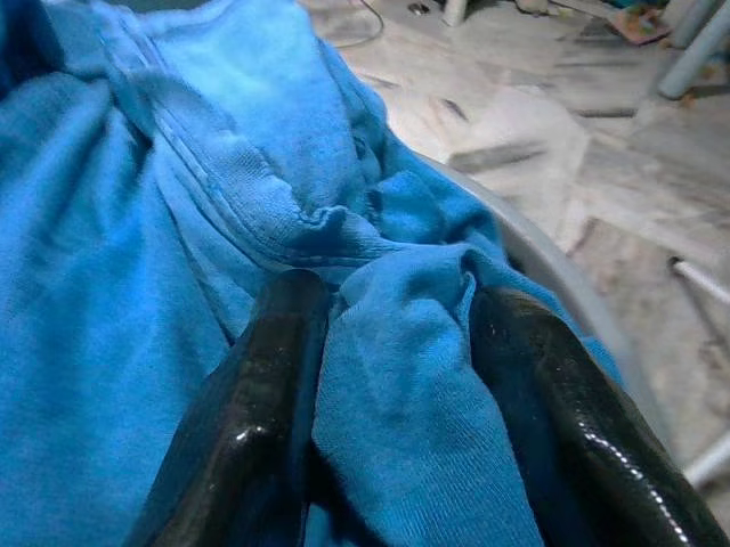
Input: How much farther than the point at 491,337 is the point at 82,41 from the camera? In centimeters, please.
Output: By about 8.4 cm.
Input: Guess how far the point at 300,206 is from the lens. In centimeters, please.
Output: The camera is 10.2 cm from the point at 300,206.
Input: Tell which is farther away: the point at 435,301 or the point at 428,480.
Output: That's the point at 435,301.
Input: camera to the point at 6,251 distance pls
In centimeters, please.
Output: About 10.1 cm.
Input: How far would I have to move to get from the point at 491,337 to the point at 435,301 in a straight line? In centimeters, please.
Output: roughly 1.3 cm
Input: How far is the point at 428,480 away from the point at 222,166? In centimeters, please.
Output: ~8.3 cm
Input: What's the length of the vector from the point at 82,41 to the point at 300,206? In centimeters, please.
Output: That's roughly 12.8 cm.
